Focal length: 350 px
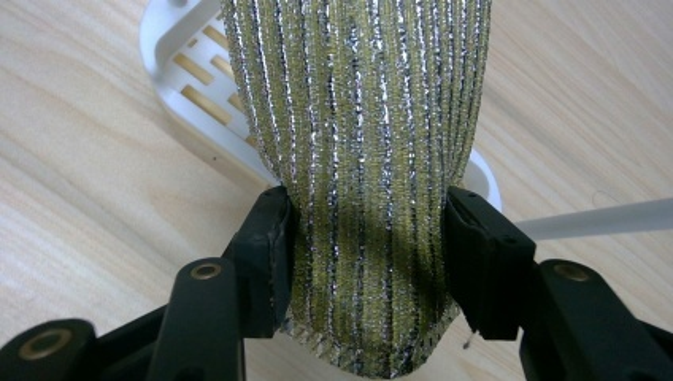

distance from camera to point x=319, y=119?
75 mm from the camera.
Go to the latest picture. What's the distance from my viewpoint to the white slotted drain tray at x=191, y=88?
Approximately 137 mm.
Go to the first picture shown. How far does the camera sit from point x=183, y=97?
Around 134 mm.
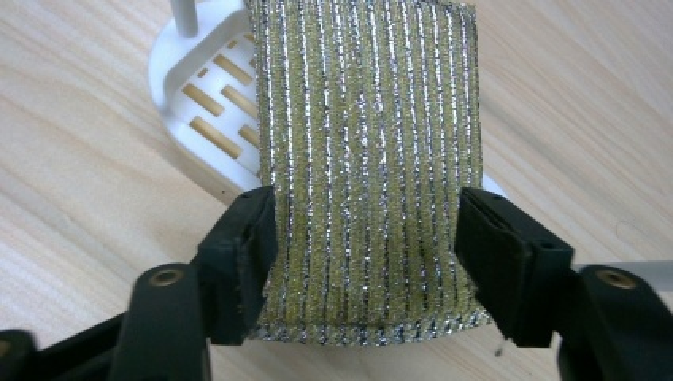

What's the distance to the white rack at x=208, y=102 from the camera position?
That's 134 mm.
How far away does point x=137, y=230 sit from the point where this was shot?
Roughly 130 mm.
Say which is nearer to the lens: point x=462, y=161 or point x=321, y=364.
Point x=462, y=161 is closest.
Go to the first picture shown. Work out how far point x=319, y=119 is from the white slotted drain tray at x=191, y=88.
It's about 86 mm.
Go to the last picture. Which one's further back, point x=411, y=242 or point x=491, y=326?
Point x=491, y=326 is more distant.
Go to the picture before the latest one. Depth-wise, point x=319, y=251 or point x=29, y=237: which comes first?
Point x=319, y=251 is closer.
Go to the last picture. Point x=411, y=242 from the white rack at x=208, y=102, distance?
Close to 93 mm.
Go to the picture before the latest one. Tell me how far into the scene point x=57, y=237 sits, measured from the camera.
About 128 mm from the camera.
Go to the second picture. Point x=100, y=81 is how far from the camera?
Roughly 139 mm from the viewpoint.
